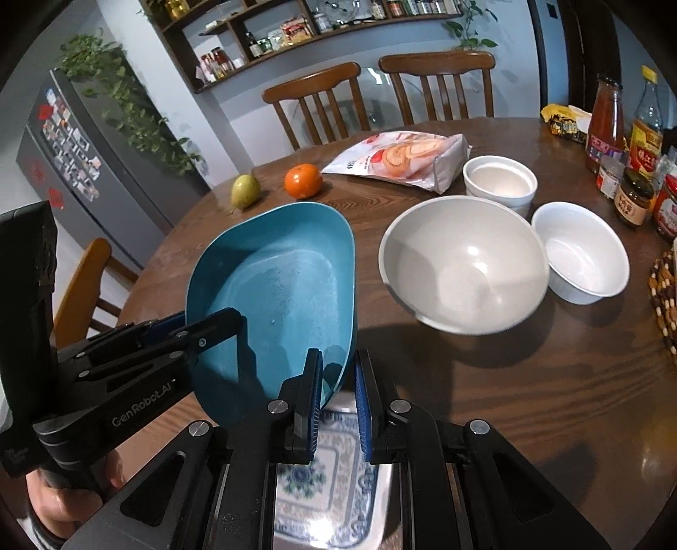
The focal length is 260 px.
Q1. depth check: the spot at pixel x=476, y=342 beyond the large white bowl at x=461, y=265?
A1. Nope.

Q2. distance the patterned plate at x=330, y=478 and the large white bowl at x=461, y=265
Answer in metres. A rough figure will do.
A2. 0.22m.

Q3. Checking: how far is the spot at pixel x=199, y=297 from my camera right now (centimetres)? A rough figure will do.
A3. 17cm.

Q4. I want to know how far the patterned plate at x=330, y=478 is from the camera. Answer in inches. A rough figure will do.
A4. 7in.

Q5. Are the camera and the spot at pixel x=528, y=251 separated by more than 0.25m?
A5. Nope.

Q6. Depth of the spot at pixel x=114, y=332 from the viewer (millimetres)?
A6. 136mm.

